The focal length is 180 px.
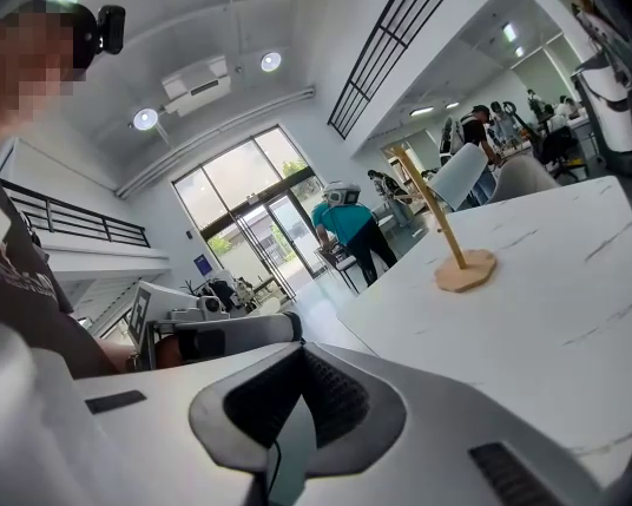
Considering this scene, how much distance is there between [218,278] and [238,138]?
3.639m

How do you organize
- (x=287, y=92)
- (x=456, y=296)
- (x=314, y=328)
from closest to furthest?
(x=456, y=296) < (x=314, y=328) < (x=287, y=92)

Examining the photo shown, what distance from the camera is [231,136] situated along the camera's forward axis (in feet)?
12.837

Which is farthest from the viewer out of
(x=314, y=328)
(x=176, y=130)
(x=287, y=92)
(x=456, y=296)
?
(x=287, y=92)

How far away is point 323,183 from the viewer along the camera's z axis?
443.4 cm

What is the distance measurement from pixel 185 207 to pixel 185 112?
227.8 centimetres

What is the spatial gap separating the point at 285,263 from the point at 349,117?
4.118 metres

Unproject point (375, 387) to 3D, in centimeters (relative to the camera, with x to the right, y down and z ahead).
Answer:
(2.2, 4.9, 5.5)

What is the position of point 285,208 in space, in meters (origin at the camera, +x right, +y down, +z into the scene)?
(-0.766, -1.158, 4.484)

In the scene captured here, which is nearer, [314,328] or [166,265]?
[314,328]

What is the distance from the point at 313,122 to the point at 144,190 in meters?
4.881

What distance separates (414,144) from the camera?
15.460 feet

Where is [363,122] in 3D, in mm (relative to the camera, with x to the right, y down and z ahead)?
(1183, -3164, 3746)

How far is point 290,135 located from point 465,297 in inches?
206.14

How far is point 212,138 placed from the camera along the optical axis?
3.708 m

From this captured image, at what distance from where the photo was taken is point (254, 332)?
13.0cm

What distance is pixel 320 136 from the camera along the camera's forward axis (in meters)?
4.479

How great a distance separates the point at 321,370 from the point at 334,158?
5195mm

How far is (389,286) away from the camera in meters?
0.559

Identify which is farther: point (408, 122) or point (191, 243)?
point (408, 122)

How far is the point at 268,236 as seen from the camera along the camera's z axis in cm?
431.3

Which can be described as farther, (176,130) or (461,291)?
(176,130)

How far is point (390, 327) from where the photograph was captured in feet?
1.262
